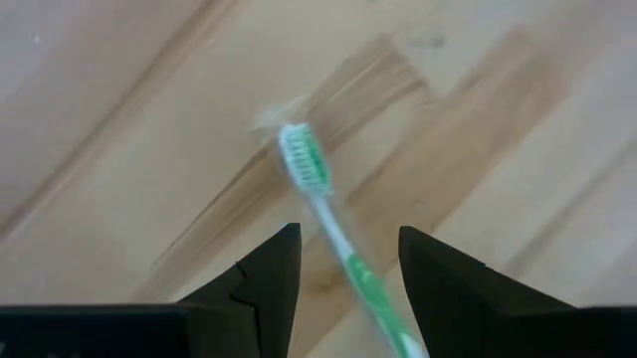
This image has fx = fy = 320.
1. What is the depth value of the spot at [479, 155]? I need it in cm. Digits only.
15.3
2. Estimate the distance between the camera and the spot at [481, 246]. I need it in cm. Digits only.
16.2
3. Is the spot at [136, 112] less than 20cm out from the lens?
yes
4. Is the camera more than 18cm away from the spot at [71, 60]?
no
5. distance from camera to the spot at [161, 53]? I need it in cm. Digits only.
13.1
